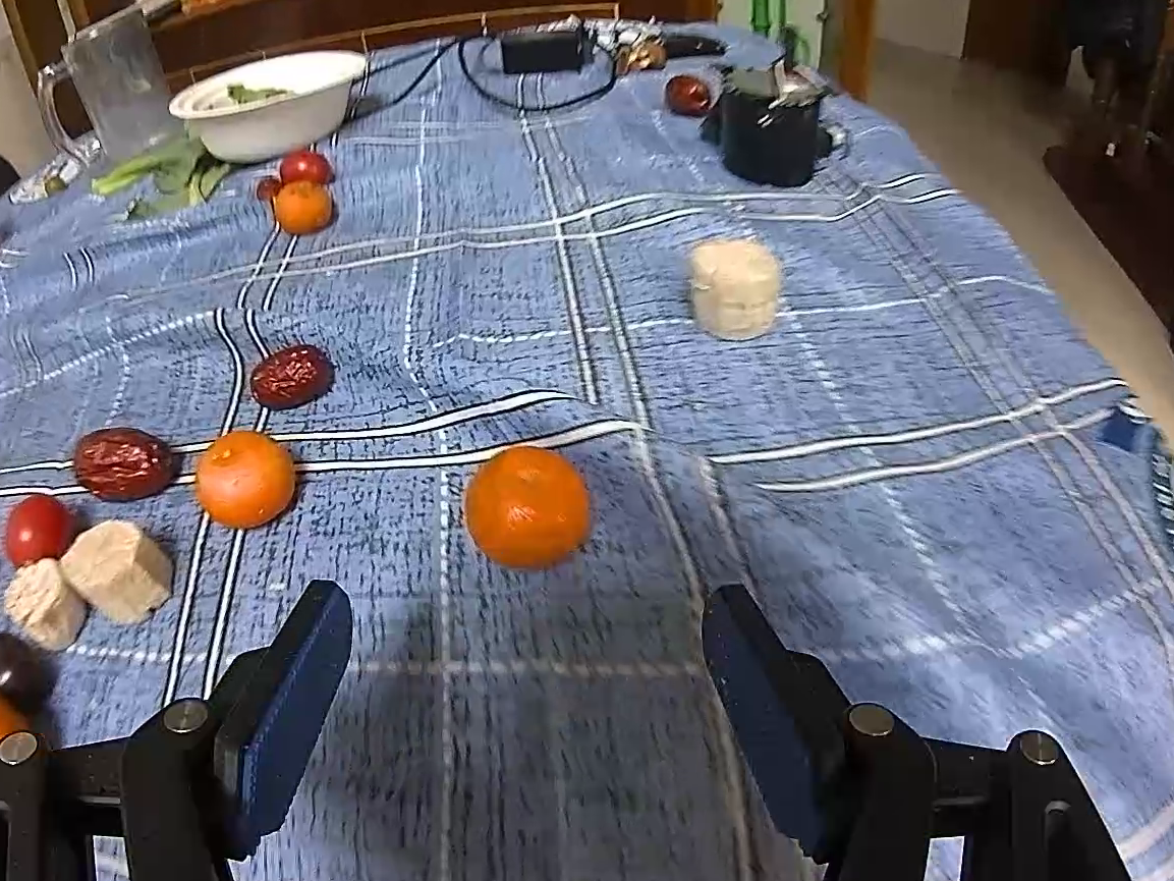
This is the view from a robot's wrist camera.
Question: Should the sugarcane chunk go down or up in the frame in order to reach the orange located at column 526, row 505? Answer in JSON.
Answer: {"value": "down"}

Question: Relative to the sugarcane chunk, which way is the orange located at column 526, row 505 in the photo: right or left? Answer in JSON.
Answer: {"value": "left"}

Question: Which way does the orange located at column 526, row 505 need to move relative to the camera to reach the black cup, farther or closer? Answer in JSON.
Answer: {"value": "farther"}

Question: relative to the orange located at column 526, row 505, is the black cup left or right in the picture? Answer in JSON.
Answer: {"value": "right"}

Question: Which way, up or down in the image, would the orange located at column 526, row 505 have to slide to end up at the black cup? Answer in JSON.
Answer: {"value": "up"}

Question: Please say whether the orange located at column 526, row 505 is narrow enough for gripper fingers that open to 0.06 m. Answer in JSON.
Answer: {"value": true}

